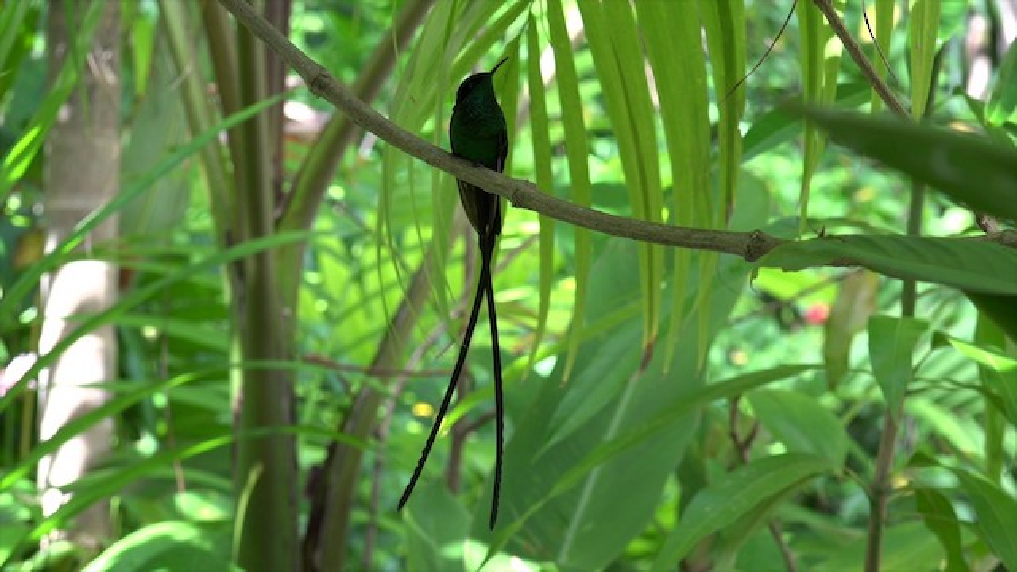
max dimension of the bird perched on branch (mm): 235
